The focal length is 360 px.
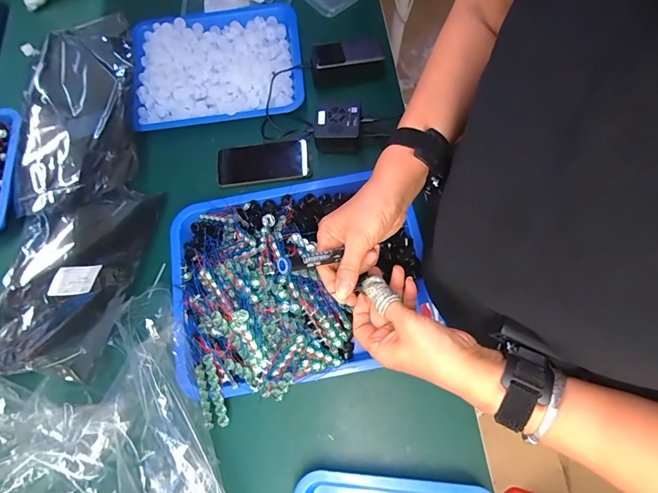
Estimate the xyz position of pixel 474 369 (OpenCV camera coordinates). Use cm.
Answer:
(11.9, 10.1, 29.5)

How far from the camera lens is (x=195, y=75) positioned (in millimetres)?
669

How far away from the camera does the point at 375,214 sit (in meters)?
0.35

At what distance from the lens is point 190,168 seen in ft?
2.11

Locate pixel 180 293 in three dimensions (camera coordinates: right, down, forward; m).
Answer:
(-0.219, 0.069, 0.532)

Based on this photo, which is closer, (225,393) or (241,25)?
(225,393)

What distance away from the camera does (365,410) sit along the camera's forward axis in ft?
1.68

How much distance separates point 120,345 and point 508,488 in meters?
1.20

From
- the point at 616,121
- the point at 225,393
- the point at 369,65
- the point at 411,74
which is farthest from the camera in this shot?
the point at 411,74

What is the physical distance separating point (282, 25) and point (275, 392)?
0.68 meters

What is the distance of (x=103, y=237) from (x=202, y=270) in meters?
0.21

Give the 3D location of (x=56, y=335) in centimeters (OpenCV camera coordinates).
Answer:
(-38.8, 12.7, 51.4)

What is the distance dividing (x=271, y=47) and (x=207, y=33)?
126 millimetres

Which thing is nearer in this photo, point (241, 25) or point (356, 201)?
point (356, 201)

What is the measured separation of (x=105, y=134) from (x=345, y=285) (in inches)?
20.77

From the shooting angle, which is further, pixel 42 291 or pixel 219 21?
pixel 219 21

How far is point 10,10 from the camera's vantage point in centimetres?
73.9

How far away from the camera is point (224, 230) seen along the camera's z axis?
55.5cm

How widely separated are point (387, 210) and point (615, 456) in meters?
0.25

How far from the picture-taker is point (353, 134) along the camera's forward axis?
600mm

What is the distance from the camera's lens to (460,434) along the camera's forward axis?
483 millimetres

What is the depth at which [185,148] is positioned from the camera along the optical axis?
0.65 metres

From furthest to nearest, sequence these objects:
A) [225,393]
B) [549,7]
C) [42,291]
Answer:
[42,291] → [225,393] → [549,7]
